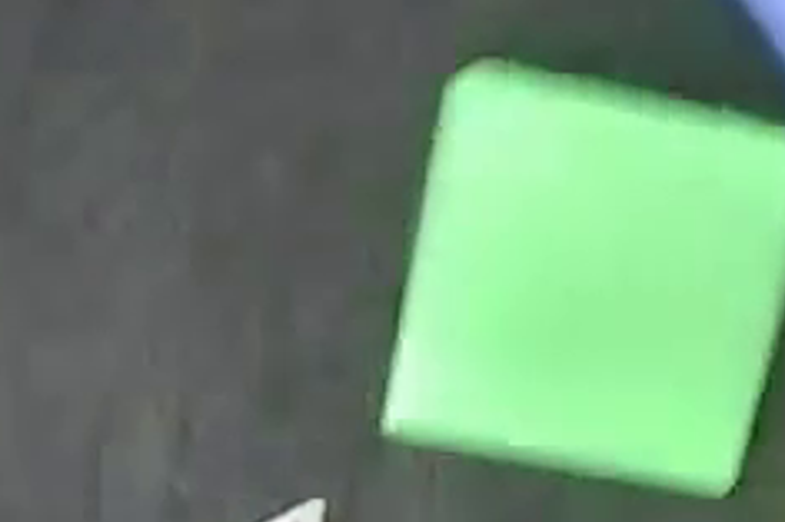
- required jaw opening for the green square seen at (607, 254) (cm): 3.4
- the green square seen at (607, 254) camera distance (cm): 13.7
